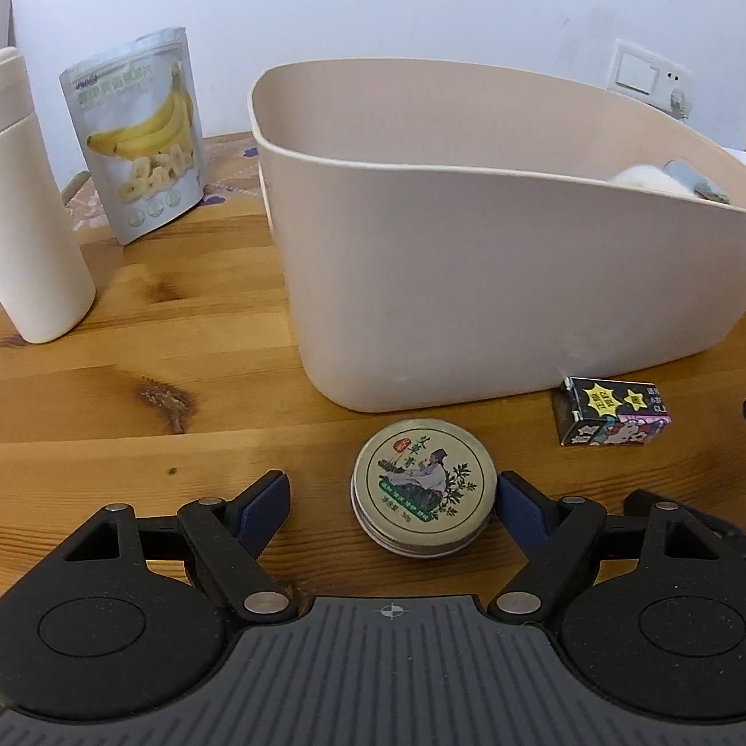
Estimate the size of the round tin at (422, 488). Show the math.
Physical span ≈ 4.7 cm
Opposite edges: (350, 488), (494, 488)
Span in the image = 494 - 350 = 144 px
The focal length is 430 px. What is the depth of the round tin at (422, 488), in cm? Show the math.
Distance = focal length · physical span / span in the image = 430 · 4.7 / 144 = 14.0 cm
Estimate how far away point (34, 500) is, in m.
0.143
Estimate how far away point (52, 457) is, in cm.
15.9
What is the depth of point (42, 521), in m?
0.138
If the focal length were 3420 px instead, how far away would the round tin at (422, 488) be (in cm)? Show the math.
Distance = focal length · physical span / span in the image = 3420 · 4.7 / 144 = 111.6 cm
